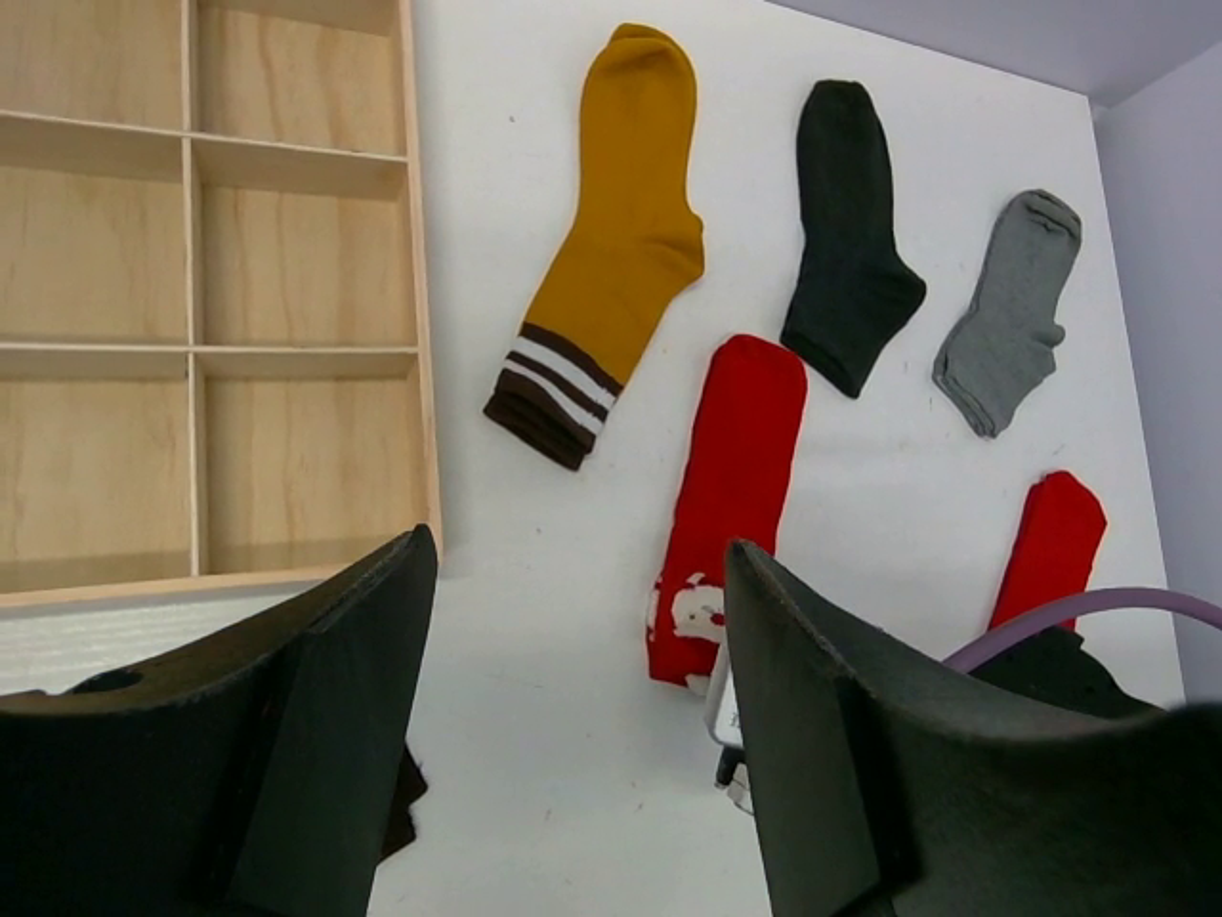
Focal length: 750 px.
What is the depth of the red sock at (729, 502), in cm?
51.7
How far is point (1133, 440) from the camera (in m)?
0.692
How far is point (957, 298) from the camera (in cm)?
62.7
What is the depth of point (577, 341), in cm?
47.5
